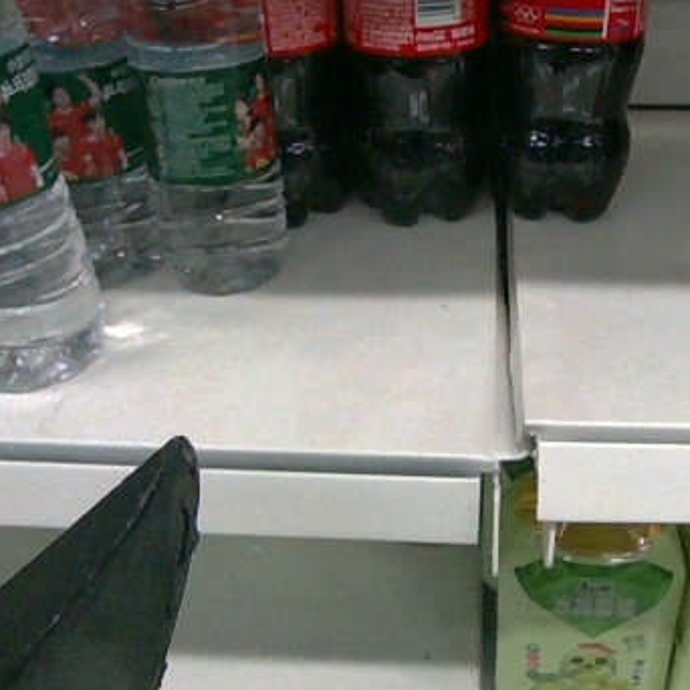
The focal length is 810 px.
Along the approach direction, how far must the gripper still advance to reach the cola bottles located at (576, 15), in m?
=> Approximately 0.329 meters
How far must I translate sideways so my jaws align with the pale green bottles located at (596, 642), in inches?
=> 2.6 inches to the right
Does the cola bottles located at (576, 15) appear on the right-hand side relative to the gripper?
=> Yes
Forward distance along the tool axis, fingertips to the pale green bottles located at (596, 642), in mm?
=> Approximately 194 millimeters
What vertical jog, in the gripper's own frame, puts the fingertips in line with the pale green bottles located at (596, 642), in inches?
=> 12.2 inches down
